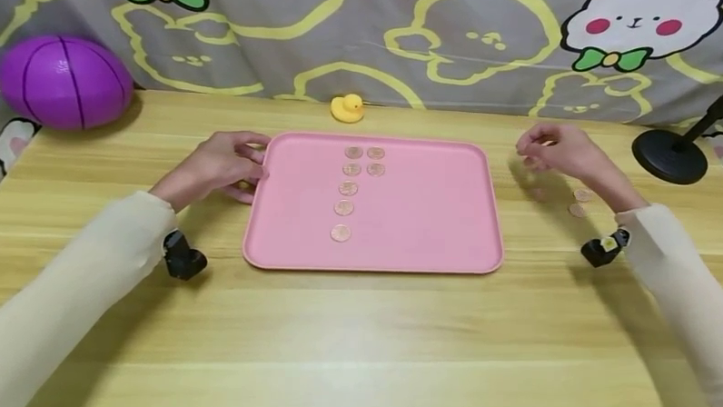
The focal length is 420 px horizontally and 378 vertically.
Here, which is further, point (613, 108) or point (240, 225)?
point (613, 108)

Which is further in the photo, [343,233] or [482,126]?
[482,126]

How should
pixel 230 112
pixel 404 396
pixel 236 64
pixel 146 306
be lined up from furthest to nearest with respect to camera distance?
1. pixel 230 112
2. pixel 236 64
3. pixel 146 306
4. pixel 404 396

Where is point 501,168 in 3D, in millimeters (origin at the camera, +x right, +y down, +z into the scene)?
(203, -55, 594)

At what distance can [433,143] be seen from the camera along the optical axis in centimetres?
61.0

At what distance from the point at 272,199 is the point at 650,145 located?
0.575 metres

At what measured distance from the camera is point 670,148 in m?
0.599

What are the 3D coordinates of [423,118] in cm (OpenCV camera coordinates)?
(9.6, -14.7, 64.6)

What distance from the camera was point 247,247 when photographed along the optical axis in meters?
0.506

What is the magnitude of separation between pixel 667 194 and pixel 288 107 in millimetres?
603

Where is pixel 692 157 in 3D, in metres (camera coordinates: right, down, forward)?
(0.513, -0.076, 0.594)

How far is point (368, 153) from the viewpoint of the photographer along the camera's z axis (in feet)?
1.966

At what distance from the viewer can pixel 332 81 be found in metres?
0.620

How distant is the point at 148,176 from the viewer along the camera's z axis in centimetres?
55.6

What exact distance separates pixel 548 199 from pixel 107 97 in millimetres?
587

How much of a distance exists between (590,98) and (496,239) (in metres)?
0.318

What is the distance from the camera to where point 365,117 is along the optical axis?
643 mm

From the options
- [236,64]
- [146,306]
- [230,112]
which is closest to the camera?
[146,306]

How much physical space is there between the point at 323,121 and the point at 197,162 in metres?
0.235

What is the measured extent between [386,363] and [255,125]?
400 millimetres

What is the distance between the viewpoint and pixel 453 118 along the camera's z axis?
650 millimetres

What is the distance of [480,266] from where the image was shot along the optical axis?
0.491m

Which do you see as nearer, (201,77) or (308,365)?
(308,365)
